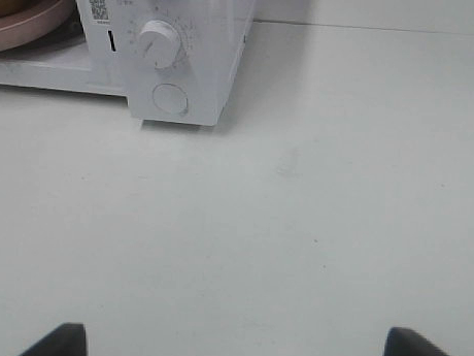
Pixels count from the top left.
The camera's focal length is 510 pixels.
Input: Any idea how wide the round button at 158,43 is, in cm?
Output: Roughly 3.5 cm.
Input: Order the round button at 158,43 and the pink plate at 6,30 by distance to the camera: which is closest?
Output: The round button is nearer the lens.
